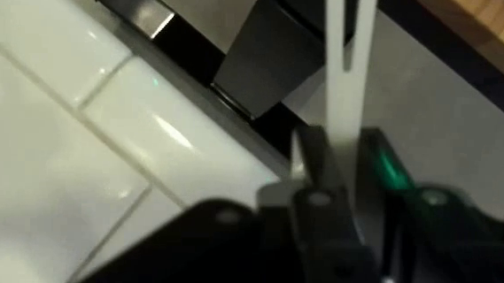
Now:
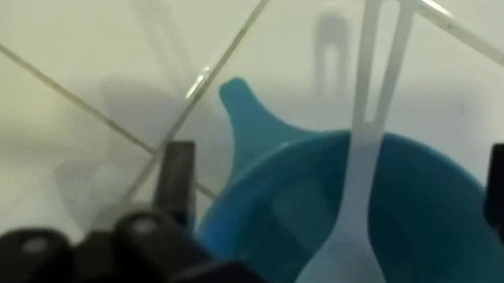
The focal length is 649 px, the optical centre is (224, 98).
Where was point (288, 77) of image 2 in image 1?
out of view
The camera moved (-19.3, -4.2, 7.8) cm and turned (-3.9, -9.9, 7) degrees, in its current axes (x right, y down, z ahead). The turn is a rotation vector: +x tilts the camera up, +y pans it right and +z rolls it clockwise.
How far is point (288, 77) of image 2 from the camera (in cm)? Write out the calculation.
Same point in image 1: out of view, so can't triangulate
Estimated depth: about 25.4 cm
